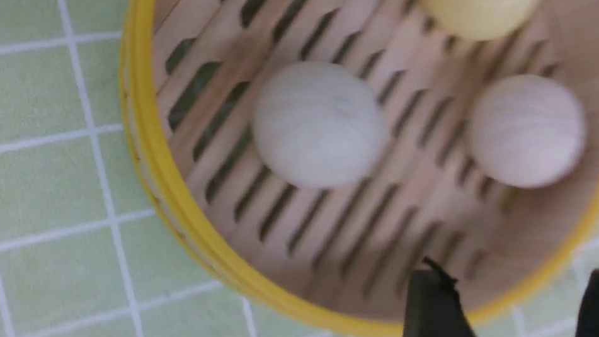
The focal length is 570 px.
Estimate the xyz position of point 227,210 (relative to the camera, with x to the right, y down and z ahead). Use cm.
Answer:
(-3.3, 1.9, 25.8)

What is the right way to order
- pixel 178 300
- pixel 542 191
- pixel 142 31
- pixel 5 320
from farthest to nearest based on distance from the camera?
pixel 542 191 → pixel 178 300 → pixel 5 320 → pixel 142 31

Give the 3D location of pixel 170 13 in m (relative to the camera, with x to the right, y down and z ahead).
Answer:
(-0.056, -0.067, 0.246)

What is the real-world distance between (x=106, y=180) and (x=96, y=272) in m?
0.040

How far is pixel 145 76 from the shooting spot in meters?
0.193

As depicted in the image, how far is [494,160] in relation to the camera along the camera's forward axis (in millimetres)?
271

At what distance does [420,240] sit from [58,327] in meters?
0.170

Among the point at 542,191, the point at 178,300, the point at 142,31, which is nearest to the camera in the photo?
the point at 142,31

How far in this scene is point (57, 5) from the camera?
0.244m

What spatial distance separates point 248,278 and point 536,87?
6.32 inches

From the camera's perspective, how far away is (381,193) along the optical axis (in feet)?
0.922

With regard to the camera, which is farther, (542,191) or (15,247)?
(542,191)

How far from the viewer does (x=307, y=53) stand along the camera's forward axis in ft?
0.895

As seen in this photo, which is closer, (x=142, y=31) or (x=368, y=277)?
(x=142, y=31)

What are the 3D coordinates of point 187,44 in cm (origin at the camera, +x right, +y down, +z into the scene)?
(-5.0, -5.6, 25.6)

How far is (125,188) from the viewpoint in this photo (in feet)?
0.826

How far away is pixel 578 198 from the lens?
269mm

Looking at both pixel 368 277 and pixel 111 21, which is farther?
pixel 368 277

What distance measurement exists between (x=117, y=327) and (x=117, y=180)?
0.211 feet

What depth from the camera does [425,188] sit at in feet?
0.932

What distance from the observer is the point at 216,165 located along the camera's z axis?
25.4 centimetres

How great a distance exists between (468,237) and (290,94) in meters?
0.125

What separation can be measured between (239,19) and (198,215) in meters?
0.104
